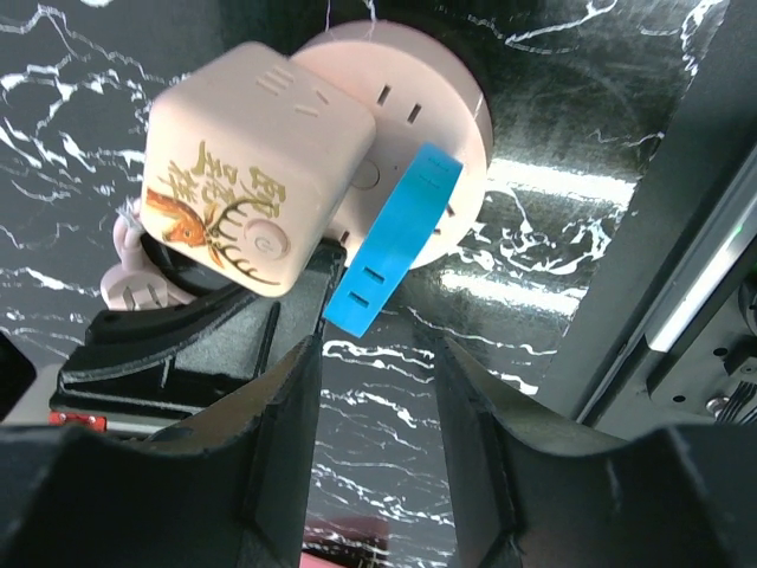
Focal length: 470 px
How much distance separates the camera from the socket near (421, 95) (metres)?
Approx. 0.163 m
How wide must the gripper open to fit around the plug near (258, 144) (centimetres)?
Approx. 5.7 cm
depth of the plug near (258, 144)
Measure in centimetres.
Approx. 12.7 cm
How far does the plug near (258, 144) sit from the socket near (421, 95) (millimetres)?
Approx. 66 mm
